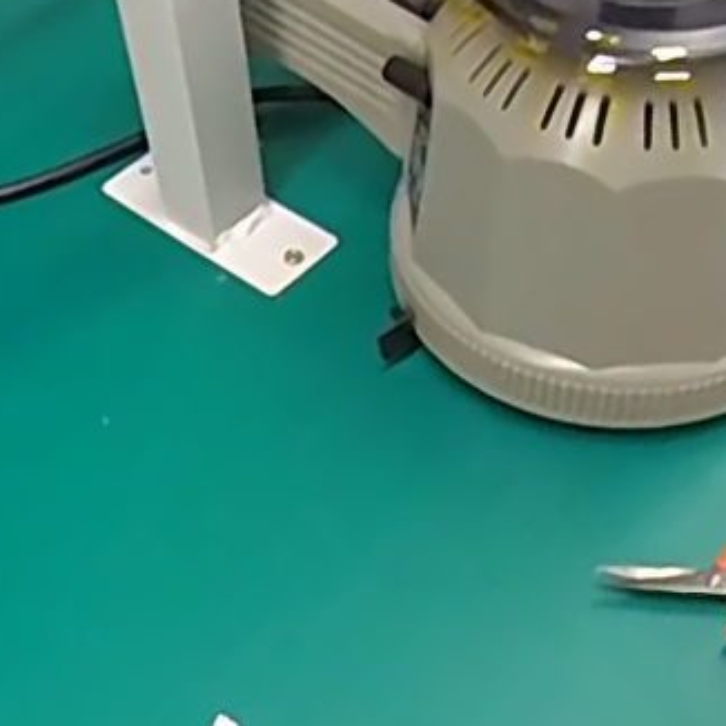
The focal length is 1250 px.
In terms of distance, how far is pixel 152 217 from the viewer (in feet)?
1.686

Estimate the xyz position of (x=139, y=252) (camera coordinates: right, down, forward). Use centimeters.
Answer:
(-8.9, -4.5, 50.6)

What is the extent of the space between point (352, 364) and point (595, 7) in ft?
0.522

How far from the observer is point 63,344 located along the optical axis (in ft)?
1.563

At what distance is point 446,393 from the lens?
1.454ft

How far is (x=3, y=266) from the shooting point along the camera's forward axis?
50.3cm

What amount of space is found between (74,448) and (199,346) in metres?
0.059

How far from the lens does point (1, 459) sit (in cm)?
44.3

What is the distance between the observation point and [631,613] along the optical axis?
0.386 m

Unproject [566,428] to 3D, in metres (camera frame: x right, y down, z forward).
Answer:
(0.070, 0.022, 0.425)

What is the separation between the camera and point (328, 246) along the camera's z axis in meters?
0.495

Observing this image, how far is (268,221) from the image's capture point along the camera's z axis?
0.504m

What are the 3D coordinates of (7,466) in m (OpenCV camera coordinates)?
(-0.122, 0.035, 0.442)

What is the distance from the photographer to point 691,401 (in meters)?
0.412
